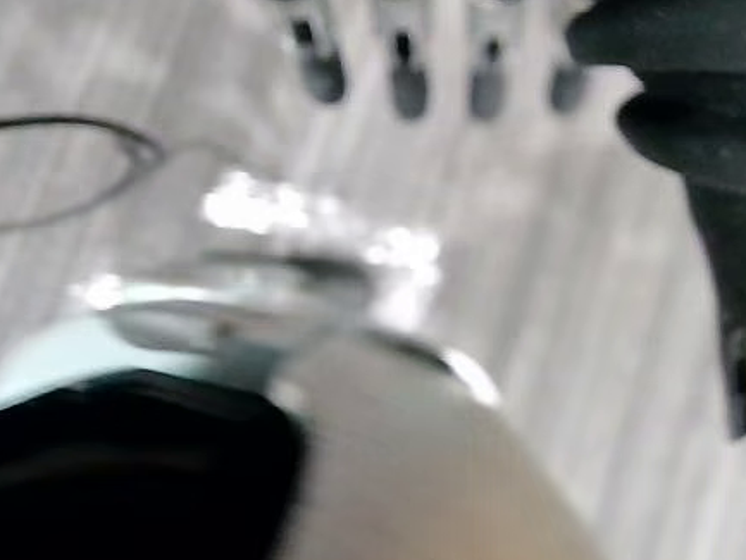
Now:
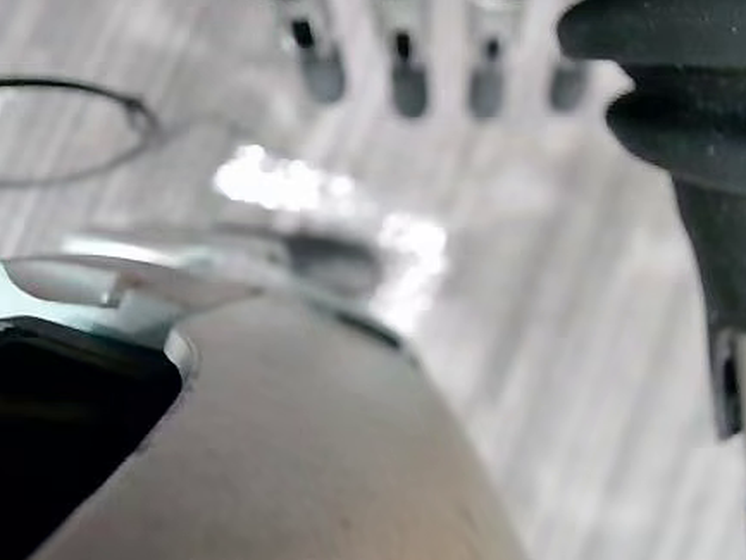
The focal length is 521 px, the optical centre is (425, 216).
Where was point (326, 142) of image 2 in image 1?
[314, 158]
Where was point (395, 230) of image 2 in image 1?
[385, 244]
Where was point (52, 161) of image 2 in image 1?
[35, 201]
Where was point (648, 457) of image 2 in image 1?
[649, 449]
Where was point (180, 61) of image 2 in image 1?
[160, 92]
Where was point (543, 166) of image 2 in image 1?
[526, 165]
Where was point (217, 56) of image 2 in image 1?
[198, 86]
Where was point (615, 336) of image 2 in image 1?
[607, 333]
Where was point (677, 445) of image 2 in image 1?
[676, 434]
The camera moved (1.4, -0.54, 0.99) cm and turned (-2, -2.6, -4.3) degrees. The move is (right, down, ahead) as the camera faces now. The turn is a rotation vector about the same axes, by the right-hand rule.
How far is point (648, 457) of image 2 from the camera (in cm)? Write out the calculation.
Match in image 1: (649, 449)
Lens distortion: small
With the camera's turn undone = (649, 449) rotated by (2, 2.6, 4.3) degrees = (656, 449)
Shift in x = 656 - 648 = 8 px, too small to triangulate
Depth by eye ≈ 63.9 cm
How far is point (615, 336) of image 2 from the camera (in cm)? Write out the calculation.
Match in image 1: (607, 333)
Lens distortion: small
With the camera's turn undone = (607, 333) rotated by (2, 2.6, 4.3) degrees = (624, 330)
Shift in x = 624 - 615 = 9 px, too small to triangulate
Depth by eye ≈ 62.5 cm
